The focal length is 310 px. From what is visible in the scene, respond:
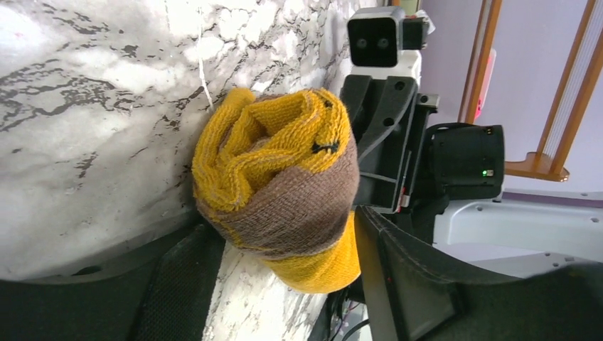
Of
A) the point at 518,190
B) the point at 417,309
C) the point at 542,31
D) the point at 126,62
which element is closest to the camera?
the point at 417,309

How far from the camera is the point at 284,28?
7.20 inches

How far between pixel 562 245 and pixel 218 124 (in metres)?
0.360

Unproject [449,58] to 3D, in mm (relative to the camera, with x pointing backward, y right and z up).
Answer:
(-629, 299, 239)

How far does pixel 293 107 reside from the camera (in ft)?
0.398

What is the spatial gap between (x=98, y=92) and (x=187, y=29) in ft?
0.140

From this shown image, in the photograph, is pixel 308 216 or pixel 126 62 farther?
pixel 308 216

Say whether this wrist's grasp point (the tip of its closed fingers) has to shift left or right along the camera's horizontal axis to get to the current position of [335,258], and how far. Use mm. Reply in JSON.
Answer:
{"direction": "right", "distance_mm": 23}

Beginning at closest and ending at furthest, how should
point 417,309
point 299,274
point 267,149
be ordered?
1. point 417,309
2. point 267,149
3. point 299,274

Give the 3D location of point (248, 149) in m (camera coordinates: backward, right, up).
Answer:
(-0.121, -0.022, 0.010)

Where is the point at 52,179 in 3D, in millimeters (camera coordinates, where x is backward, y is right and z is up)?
(-77, -64, -1)

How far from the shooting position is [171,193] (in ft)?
0.385

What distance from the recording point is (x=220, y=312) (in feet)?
0.541

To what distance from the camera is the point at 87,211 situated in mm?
87

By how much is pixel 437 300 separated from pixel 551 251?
0.352 meters

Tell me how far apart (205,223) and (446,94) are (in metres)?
0.664

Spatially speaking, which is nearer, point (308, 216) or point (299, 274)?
point (308, 216)

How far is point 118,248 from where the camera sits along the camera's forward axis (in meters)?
0.099

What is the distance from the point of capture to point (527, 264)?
0.370m

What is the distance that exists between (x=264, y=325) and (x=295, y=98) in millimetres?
179

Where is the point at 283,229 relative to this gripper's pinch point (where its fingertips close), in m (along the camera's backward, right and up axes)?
(0.032, -0.001, -0.003)

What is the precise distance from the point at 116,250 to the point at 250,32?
112 mm

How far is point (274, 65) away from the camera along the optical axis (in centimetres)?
17.9

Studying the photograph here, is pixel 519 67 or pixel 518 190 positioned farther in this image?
pixel 519 67

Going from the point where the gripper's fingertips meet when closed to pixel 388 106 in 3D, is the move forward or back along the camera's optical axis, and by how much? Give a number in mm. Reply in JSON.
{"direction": "forward", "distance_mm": 71}

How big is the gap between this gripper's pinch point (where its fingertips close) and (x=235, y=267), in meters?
0.052

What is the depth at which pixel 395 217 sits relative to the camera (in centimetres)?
33.3
